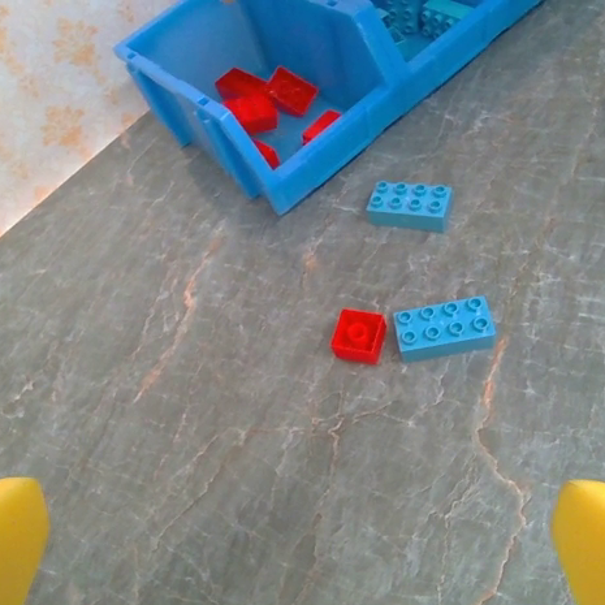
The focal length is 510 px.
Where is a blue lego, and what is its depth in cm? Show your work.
Position in the image: (449, 328)
Opposite edges: (396, 338), (492, 320)
Size in the image = sqrt((492 - 396)^2 + (338 - 320)^2) = 98 px
Actual size ≈ 6.4 cm
Depth = focal length * actual size / size in the image = 510 * 6.4 / 98 = 33.3 cm
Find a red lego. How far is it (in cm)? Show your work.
Position in the image: (359, 331)
Opposite edges: (353, 361), (363, 311)
Size in the image = sqrt((363 - 353)^2 + (361 - 311)^2) = 51 px
Actual size ≈ 3.7 cm
Depth = focal length * actual size / size in the image = 510 * 3.7 / 51 = 37.0 cm
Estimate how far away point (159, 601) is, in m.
0.329
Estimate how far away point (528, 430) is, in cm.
31.9
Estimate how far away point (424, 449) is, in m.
0.331
